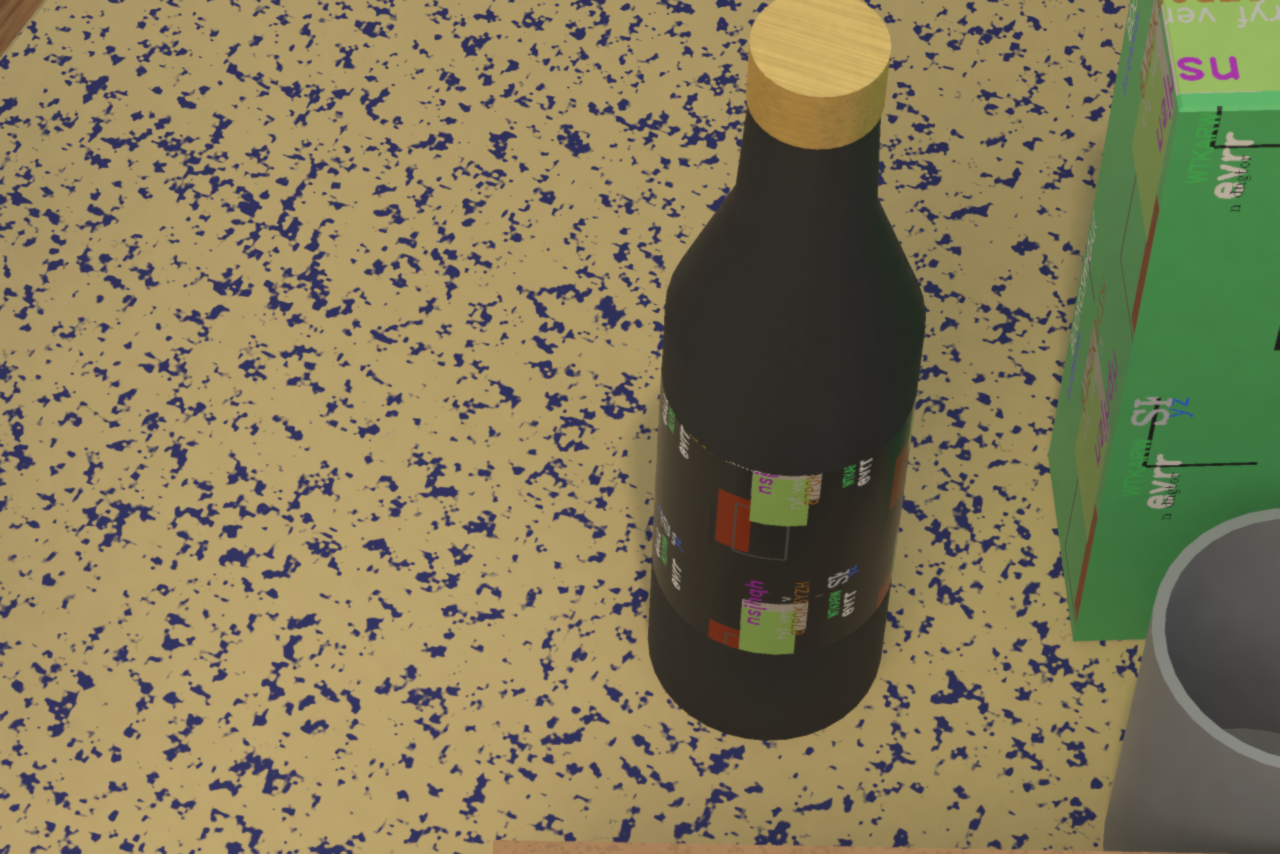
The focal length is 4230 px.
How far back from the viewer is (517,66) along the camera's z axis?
46.93 inches

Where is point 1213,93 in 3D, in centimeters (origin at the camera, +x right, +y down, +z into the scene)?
(12.4, -7.2, 91.5)

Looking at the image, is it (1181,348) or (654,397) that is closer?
(1181,348)

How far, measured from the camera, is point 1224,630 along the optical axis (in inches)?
40.33

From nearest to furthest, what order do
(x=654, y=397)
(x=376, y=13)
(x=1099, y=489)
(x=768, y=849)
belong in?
1. (x=768, y=849)
2. (x=1099, y=489)
3. (x=654, y=397)
4. (x=376, y=13)

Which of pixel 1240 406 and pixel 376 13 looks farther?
pixel 376 13

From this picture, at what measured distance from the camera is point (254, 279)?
114.5 centimetres

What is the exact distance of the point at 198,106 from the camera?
118.0 centimetres

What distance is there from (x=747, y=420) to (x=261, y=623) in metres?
0.180

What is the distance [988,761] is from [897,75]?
0.227m

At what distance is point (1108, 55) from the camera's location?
120.0cm

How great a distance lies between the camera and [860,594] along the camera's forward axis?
1.023 metres

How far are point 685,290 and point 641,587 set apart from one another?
151 millimetres

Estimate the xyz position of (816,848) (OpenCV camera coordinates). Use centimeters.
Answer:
(4.0, 9.6, 95.8)

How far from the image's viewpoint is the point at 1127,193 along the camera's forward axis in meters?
0.981

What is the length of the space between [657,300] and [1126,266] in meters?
0.192

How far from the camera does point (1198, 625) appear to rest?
3.332 feet
